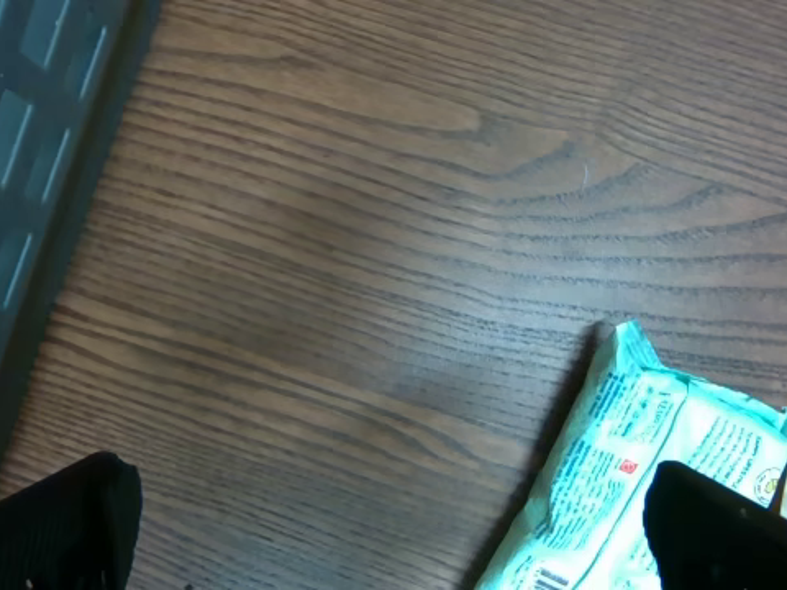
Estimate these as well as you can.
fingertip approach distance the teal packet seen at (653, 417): 2.9 inches
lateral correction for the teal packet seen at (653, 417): right
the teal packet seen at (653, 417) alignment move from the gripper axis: 3.6 inches to the right; 1.8 inches down
